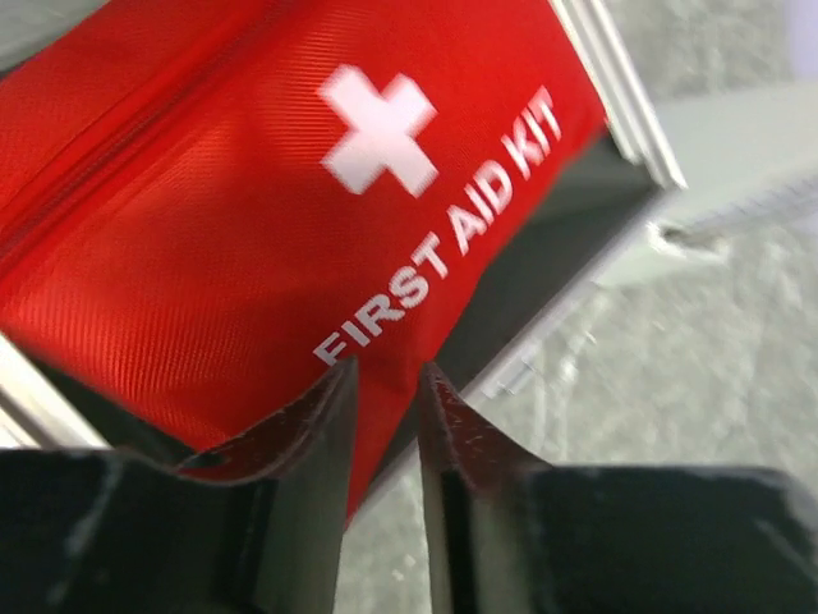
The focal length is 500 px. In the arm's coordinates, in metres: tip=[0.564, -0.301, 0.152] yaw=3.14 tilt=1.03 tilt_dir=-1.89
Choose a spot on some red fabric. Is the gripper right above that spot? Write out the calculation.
Red fabric: at (188, 243)
Going straight down, the gripper lands at: (387, 369)
Gap right in the image ≈ -0.057 m
Gap up in the image ≈ 0.031 m
Image right, in the arm's axes = (cos(yaw), sin(yaw)) = (cos(3.14), sin(3.14)) = (-1.000, 0.002)
Image up, in the arm's axes = (-sin(yaw), cos(yaw)) = (-0.002, -1.000)
Move = gap right * image right + gap up * image up = -0.057 * (-1.000, 0.002) + 0.031 * (-0.002, -1.000) = (0.057, -0.031) m
Target = tip + move = (0.564, -0.301) + (0.057, -0.031) = (0.621, -0.332) m
Distance to move = sqrt(0.057^2 + (-0.031)^2) = 0.065 m
Lined up (within 0.02 m)? 0.065 >= 0.02, so no
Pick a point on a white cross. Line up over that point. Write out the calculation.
White cross: at (385, 122)
Going straight down, the gripper lands at: (387, 369)
Gap right in the image ≈ -0.008 m
Gap up in the image ≈ 0.069 m
Image right, in the arm's axes = (cos(yaw), sin(yaw)) = (cos(3.14), sin(3.14)) = (-1.000, 0.002)
Image up, in the arm's axes = (-sin(yaw), cos(yaw)) = (-0.002, -1.000)
Move = gap right * image right + gap up * image up = -0.008 * (-1.000, 0.002) + 0.069 * (-0.002, -1.000) = (0.008, -0.069) m
Target = tip + move = (0.564, -0.301) + (0.008, -0.069) = (0.572, -0.370) m
Distance to move = sqrt(0.008^2 + (-0.069)^2) = 0.069 m
Lined up before moving (within 0.02 m)? 0.069 >= 0.02, so no
